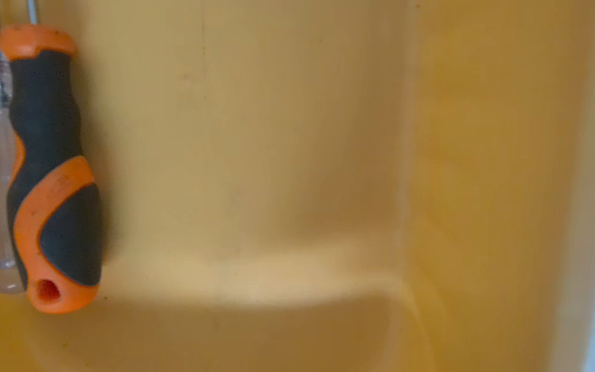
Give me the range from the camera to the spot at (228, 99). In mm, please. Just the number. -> 117
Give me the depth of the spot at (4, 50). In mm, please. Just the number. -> 108
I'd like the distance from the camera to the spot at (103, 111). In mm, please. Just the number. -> 121
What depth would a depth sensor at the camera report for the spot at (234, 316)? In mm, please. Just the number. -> 130
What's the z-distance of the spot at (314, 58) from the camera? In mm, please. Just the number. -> 113
